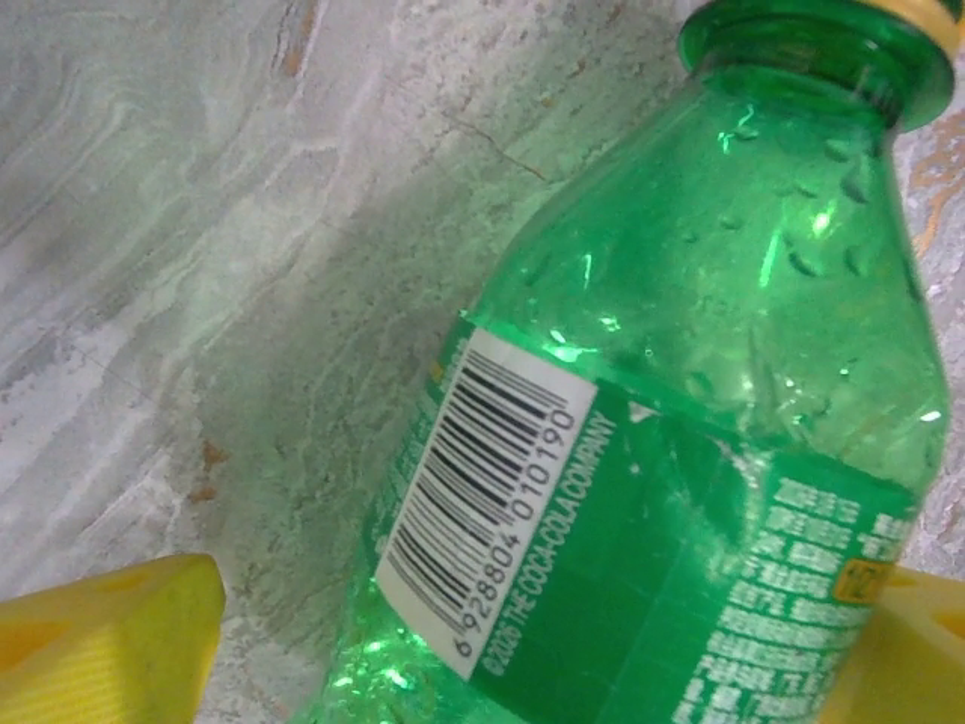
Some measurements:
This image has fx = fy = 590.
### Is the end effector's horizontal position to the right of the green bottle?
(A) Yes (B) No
B

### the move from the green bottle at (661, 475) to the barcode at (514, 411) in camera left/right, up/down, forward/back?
Left 1.5 cm / up 0.6 cm / forward 0.6 cm

